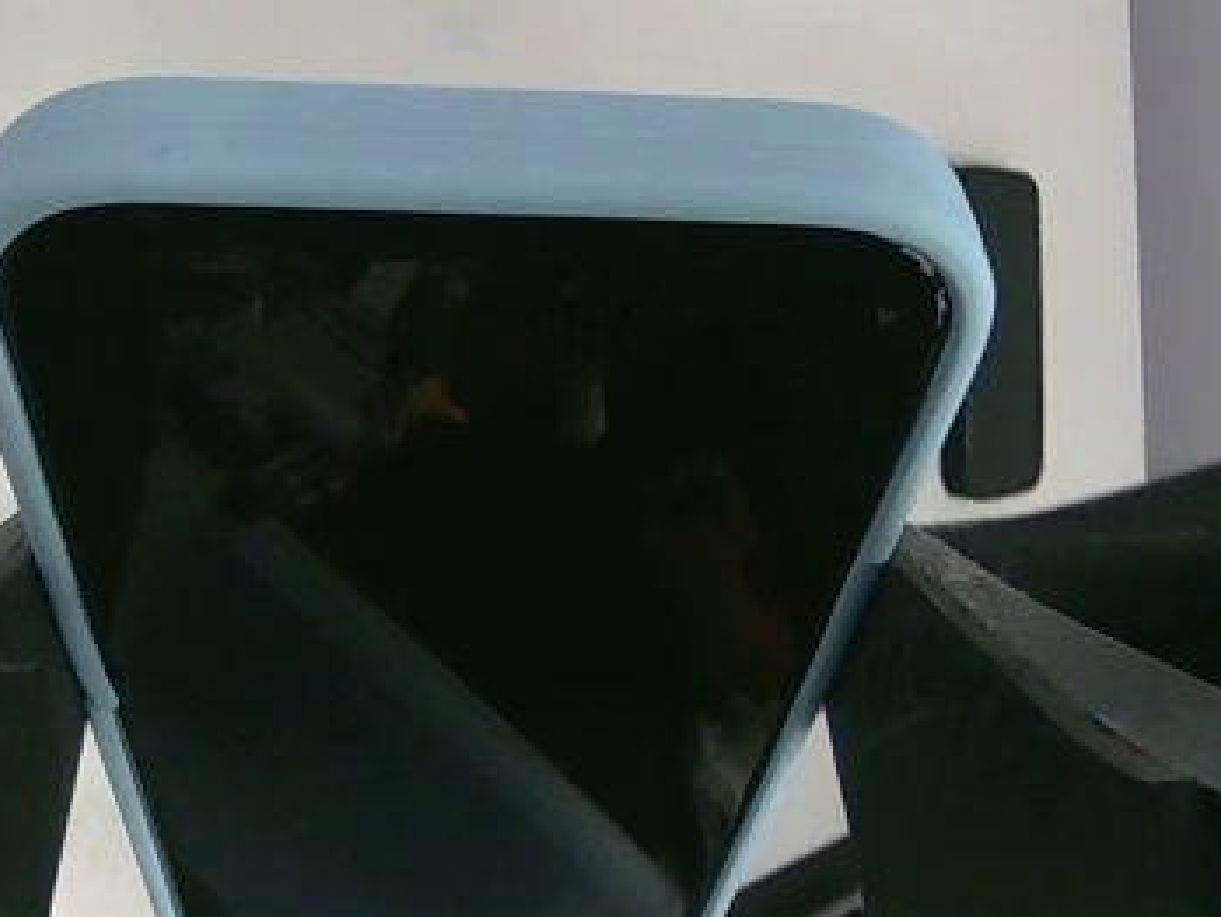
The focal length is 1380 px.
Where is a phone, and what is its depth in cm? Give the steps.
Position in the image: (474, 442)
Endpoints: (25, 515), (888, 553)
Size in the image = √((888 - 25)² + (553 - 515)²) = 864 px
Real size ≈ 7.3 cm
Depth = focal length × real size / size in the image = 1380 × 7.3 / 864 = 11.7 cm
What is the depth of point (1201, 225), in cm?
76.3
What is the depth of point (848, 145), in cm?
9.5
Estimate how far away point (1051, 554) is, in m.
0.248
